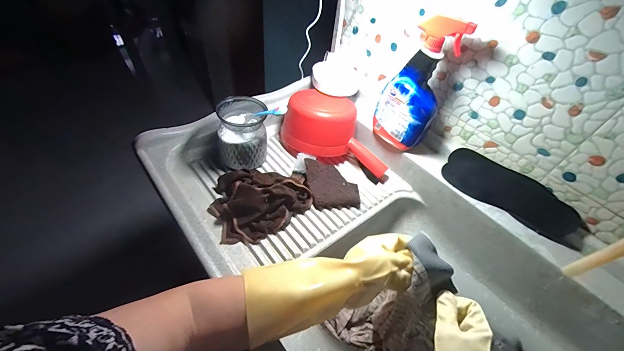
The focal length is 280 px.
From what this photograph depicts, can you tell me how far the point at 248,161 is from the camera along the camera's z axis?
1.924 ft

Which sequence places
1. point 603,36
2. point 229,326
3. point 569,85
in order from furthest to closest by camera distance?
1. point 569,85
2. point 603,36
3. point 229,326

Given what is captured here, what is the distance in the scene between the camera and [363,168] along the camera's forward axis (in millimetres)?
681

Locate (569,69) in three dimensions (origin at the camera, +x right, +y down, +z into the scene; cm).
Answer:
(39.6, -16.3, 43.1)

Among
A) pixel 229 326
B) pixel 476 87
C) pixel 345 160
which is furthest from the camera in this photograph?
pixel 345 160

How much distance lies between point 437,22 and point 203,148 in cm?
52.4

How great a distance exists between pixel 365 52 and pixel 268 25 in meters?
0.772

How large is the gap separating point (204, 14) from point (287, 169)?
3.557 ft

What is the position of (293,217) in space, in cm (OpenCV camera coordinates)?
(-3.6, 8.1, 54.6)

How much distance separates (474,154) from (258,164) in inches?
18.38

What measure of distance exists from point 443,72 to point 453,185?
23.8 centimetres

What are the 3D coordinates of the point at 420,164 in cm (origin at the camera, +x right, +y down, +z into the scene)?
(24.4, -2.5, 63.3)

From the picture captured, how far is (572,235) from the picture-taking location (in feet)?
1.641

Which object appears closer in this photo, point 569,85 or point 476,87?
point 569,85

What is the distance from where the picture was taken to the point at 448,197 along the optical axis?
0.606m

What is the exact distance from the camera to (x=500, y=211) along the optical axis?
1.837 ft

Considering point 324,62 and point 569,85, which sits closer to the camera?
point 569,85

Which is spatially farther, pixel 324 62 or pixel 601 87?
pixel 324 62

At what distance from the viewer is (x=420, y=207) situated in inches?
26.40

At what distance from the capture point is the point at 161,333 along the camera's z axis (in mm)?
290

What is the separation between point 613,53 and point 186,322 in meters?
0.650

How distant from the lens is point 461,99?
0.580 metres

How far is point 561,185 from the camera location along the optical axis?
50.7 centimetres
